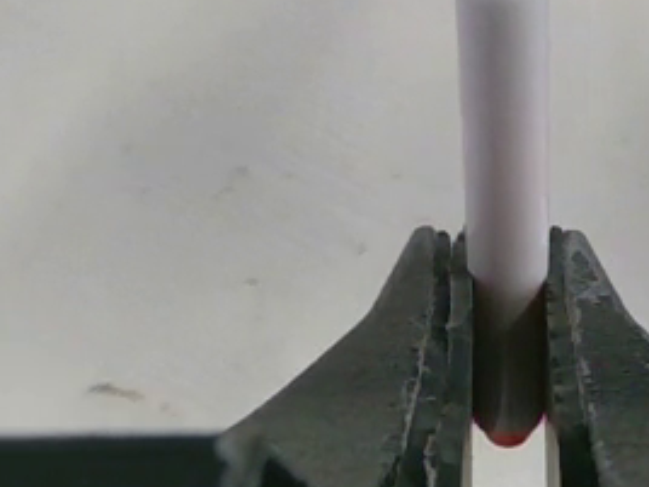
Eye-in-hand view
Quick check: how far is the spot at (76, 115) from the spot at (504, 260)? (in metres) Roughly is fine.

0.28m

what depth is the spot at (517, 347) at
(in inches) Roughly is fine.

5in

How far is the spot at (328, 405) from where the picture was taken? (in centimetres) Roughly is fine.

9cm

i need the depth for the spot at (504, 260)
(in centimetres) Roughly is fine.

11cm

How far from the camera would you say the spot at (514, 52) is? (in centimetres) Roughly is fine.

9cm

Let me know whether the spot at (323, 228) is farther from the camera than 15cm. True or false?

true

